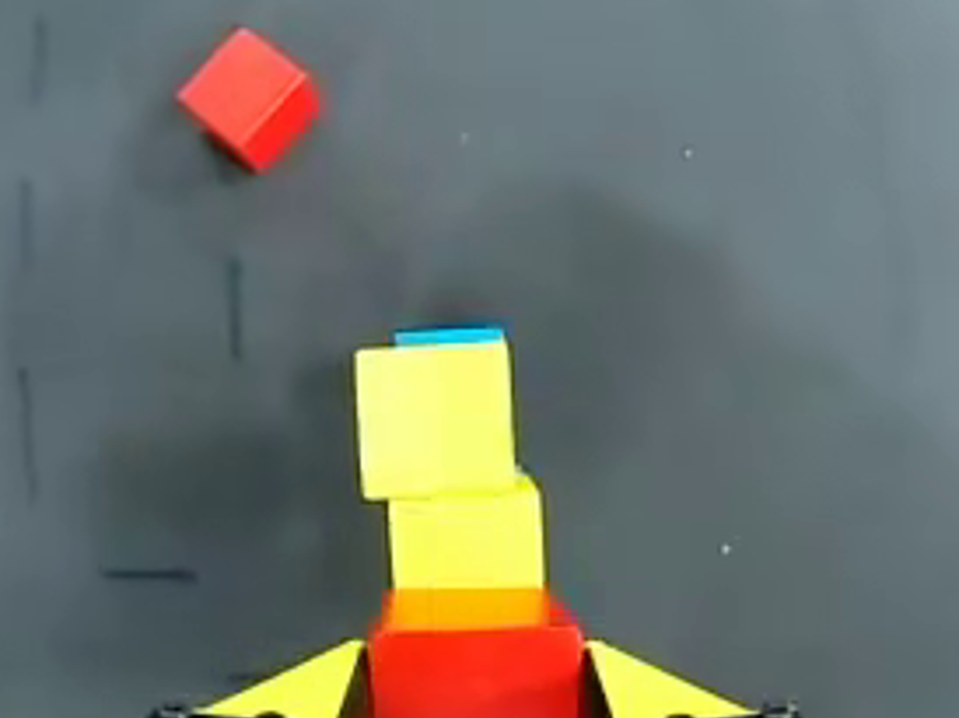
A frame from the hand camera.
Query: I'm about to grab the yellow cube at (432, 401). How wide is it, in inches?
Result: 1.2
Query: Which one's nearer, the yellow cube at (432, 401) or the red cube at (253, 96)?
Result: yellow cube
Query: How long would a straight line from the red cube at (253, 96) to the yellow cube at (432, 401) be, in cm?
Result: 12.4
